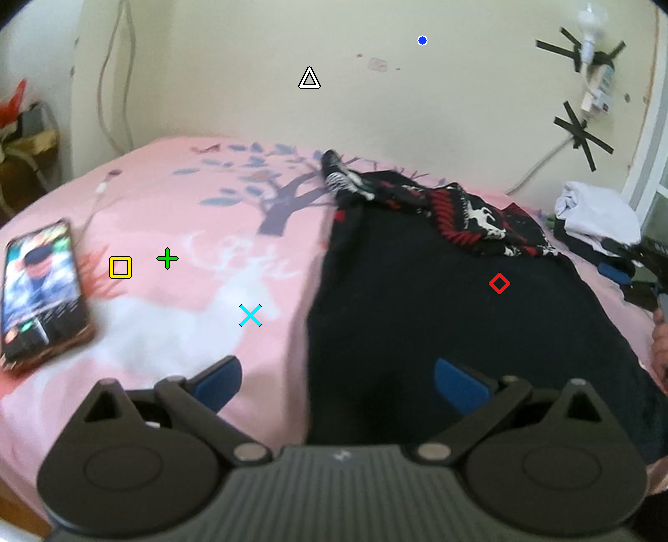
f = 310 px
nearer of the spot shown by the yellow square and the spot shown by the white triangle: the spot shown by the yellow square
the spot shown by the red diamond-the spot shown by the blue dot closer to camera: the spot shown by the red diamond
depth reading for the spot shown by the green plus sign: 0.21 m
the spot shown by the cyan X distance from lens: 0.18 m
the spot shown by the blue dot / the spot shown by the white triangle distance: 0.24 m
